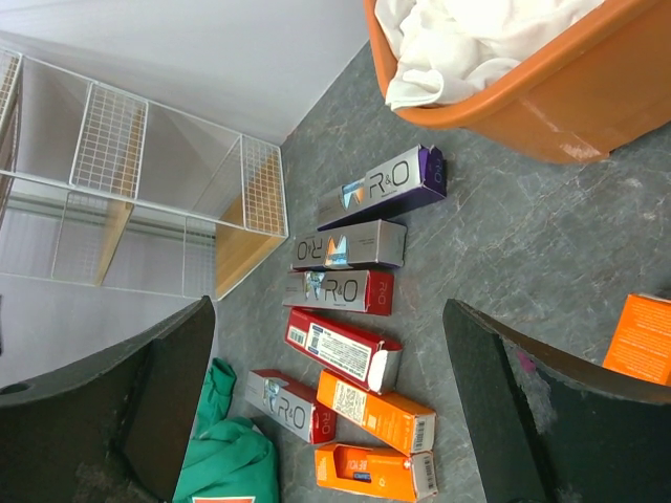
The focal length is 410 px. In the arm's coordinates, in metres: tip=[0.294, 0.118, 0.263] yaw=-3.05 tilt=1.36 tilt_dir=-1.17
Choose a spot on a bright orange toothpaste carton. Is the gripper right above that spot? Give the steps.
Bright orange toothpaste carton: at (640, 351)
Spot straight below the gripper: (615, 348)
Error right in the picture ~ 0.026 m
Error up in the picture ~ -0.006 m
Picture right, in the arm's axes = (cos(yaw), sin(yaw)) = (cos(-3.05), sin(-3.05)) = (-0.996, -0.091)
Picture up, in the arm's axes = (-sin(yaw), cos(yaw)) = (0.091, -0.996)
Move = error right * picture right + error up * picture up = 0.026 * (-0.996, -0.091) + (-0.006) * (0.091, -0.996) = (-0.026, 0.004) m
Target = tip + move = (0.294, 0.118) + (-0.026, 0.004) = (0.268, 0.122) m
Length of the move = sqrt((-0.026)**2 + 0.004**2) = 0.026 m
Lined up (within 0.02 m)? 0.026 >= 0.02, so no
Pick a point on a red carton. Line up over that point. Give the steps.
Red carton: at (364, 356)
Spot straight below the gripper: (615, 348)
Error right in the picture ~ -0.228 m
Error up in the picture ~ 0.009 m
Picture right, in the arm's axes = (cos(yaw), sin(yaw)) = (cos(-3.05), sin(-3.05)) = (-0.996, -0.091)
Picture up, in the arm's axes = (-sin(yaw), cos(yaw)) = (0.091, -0.996)
Move = error right * picture right + error up * picture up = -0.228 * (-0.996, -0.091) + 0.009 * (0.091, -0.996) = (0.228, 0.012) m
Target = tip + move = (0.294, 0.118) + (0.228, 0.012) = (0.522, 0.130) m
Length of the move = sqrt(0.228**2 + 0.012**2) = 0.228 m
Lined up before moving (within 0.02 m)? 0.228 >= 0.02, so no
